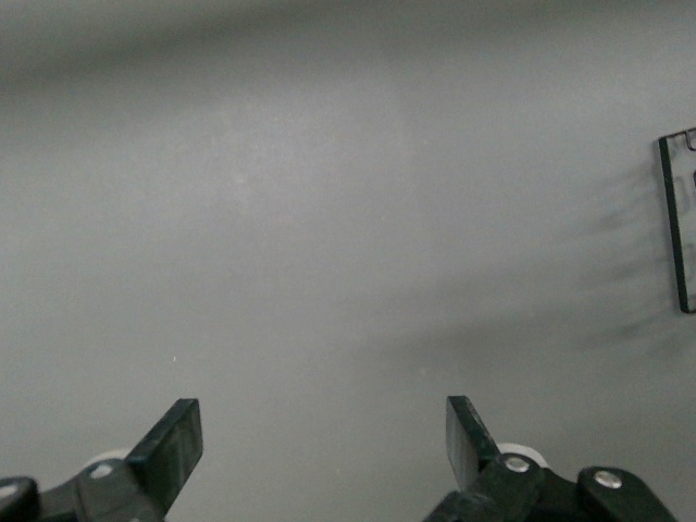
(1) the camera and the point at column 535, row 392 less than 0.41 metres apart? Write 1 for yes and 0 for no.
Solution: 0
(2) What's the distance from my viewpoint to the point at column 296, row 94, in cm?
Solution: 51.0 centimetres
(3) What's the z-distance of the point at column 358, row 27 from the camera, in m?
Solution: 0.499 metres
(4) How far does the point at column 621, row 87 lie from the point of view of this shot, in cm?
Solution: 50.3 centimetres
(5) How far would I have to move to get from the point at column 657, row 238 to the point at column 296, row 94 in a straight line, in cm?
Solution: 48.5 centimetres
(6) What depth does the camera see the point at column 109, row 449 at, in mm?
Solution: 577 millimetres
